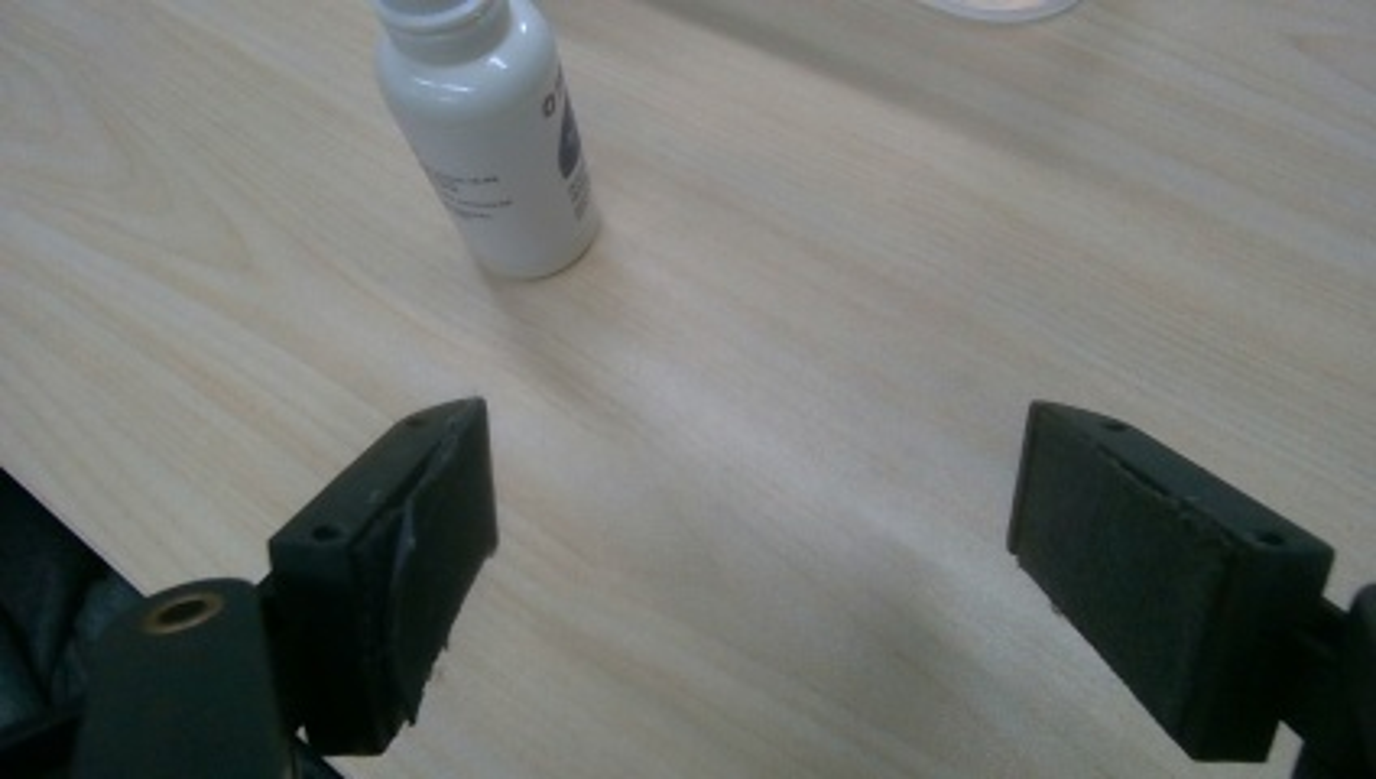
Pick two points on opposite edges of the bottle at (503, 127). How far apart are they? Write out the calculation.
Real span ≈ 3.0 cm
Opposite edges: (412, 150), (573, 110)
Span in pixels = √((573 − 412)² + (150 − 110)²) = 166 px
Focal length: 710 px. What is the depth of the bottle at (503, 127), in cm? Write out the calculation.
Depth = focal length × real span ÷ span in pixels = 710 × 3.0 ÷ 166 = 12.8 cm
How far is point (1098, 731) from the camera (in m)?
0.115
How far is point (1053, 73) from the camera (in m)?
0.174
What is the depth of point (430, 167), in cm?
12.9
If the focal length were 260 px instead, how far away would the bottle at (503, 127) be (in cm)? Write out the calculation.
Depth = focal length × real span ÷ span in pixels = 260 × 3.0 ÷ 166 = 4.7 cm
